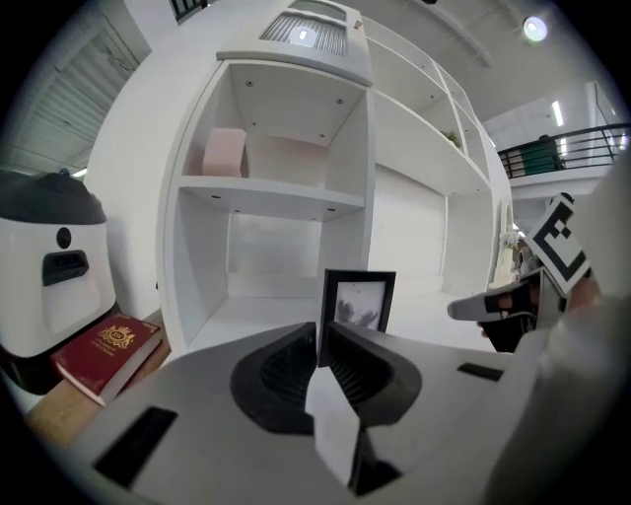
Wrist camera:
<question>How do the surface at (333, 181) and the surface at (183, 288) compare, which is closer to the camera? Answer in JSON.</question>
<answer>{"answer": "surface at (183, 288)"}</answer>
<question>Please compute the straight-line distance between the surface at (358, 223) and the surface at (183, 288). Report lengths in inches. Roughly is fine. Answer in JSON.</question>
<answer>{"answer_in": 11}</answer>
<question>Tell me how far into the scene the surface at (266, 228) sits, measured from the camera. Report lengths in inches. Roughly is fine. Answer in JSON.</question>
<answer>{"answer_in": 18}</answer>
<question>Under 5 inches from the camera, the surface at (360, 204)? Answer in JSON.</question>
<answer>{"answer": false}</answer>
